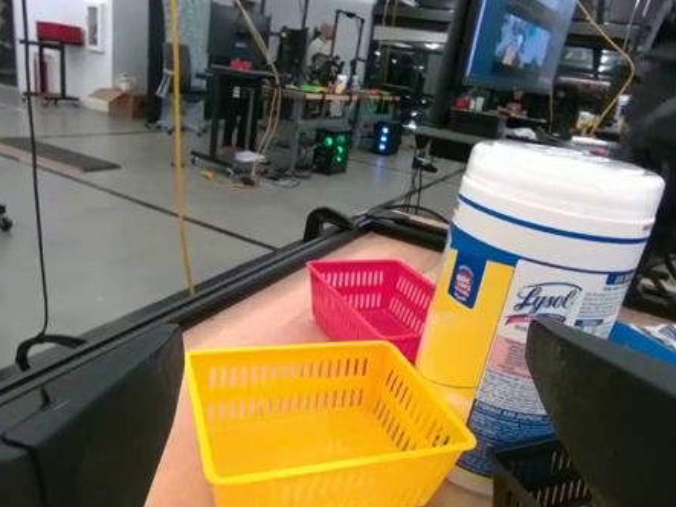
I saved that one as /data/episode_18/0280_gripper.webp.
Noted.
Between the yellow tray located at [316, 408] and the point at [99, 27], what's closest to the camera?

the yellow tray located at [316, 408]

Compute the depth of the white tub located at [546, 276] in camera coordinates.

roughly 25.5 cm

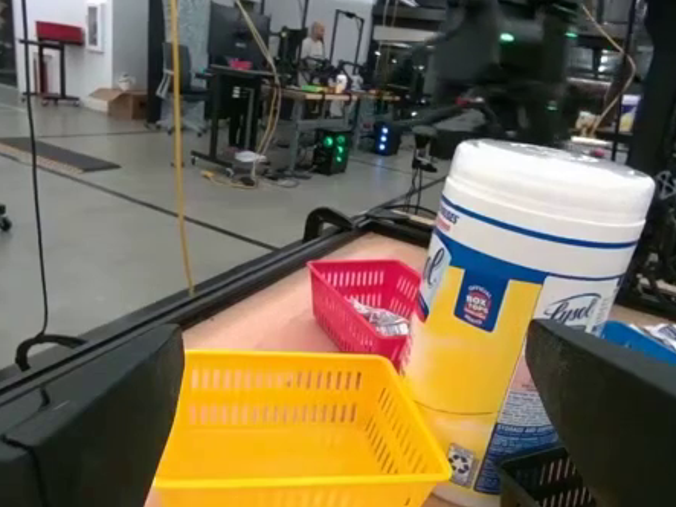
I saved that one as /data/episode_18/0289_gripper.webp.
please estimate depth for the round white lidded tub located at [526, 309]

roughly 26.4 cm

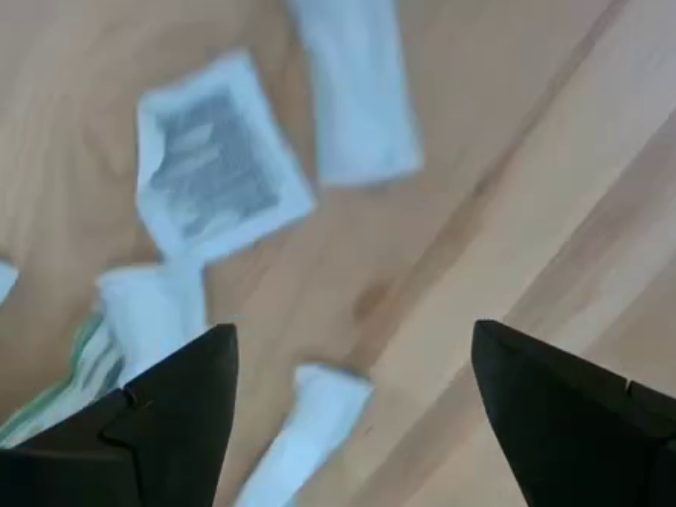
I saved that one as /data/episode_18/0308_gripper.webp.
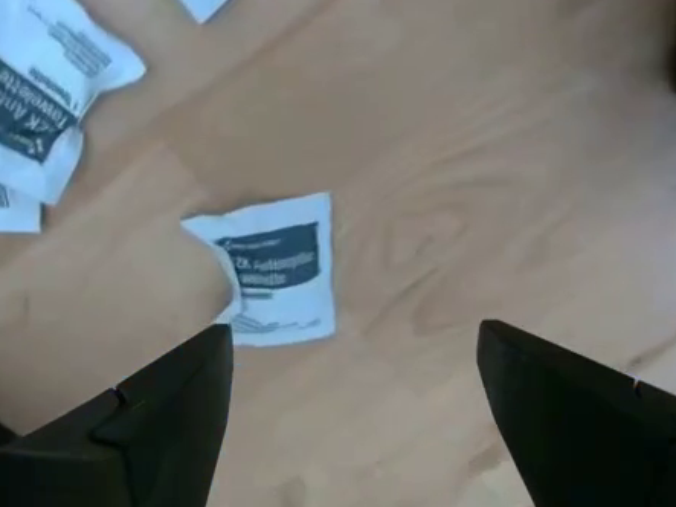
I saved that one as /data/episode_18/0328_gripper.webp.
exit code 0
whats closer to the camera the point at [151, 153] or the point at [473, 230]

the point at [151, 153]

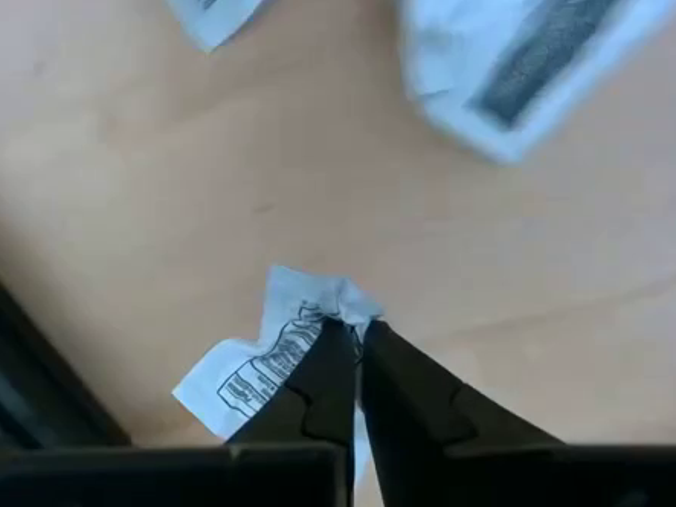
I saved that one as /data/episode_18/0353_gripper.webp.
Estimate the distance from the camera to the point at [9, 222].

roughly 12.0 cm

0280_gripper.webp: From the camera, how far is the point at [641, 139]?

roughly 42.8 cm

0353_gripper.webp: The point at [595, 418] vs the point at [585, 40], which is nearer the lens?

the point at [585, 40]

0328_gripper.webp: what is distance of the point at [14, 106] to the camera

roughly 12.7 cm

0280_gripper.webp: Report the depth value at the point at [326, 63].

roughly 395.7 cm

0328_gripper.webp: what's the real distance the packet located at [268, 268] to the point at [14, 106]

roughly 8.7 cm

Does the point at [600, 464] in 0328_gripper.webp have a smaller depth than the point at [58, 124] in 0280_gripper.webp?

yes

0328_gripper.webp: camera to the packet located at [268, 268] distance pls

roughly 16.6 cm

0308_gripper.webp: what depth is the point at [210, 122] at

roughly 14.4 cm

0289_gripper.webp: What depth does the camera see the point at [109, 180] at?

roughly 305.1 cm

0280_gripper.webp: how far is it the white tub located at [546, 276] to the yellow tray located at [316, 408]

roughly 18.3 cm

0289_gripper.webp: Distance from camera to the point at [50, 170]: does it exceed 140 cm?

yes

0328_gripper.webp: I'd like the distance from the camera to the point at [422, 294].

roughly 18.3 cm

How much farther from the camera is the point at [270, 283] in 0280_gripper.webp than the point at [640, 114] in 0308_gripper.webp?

39.6 cm

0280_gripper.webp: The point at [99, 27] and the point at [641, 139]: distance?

roughly 501.7 cm

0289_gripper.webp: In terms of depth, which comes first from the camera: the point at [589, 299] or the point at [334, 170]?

the point at [589, 299]

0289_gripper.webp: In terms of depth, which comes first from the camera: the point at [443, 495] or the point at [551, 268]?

the point at [551, 268]

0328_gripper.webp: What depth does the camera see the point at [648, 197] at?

roughly 18.4 cm

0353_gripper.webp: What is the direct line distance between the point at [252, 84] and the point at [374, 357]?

roughly 6.6 cm

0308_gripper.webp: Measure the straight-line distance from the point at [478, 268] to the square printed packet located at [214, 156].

roughly 10.3 cm

